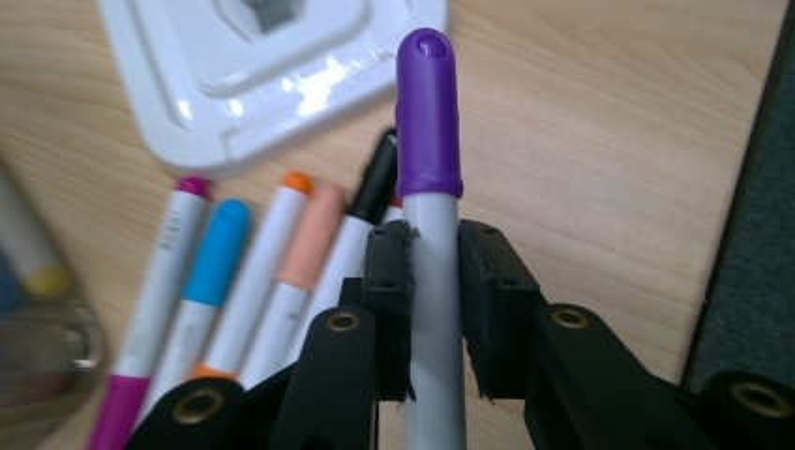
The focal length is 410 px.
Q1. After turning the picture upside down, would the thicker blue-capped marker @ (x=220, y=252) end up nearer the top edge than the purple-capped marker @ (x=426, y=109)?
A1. yes

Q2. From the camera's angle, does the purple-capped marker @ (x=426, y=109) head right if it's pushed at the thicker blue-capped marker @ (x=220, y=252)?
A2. no

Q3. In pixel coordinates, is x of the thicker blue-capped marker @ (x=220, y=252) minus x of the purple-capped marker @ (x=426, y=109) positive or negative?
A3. negative

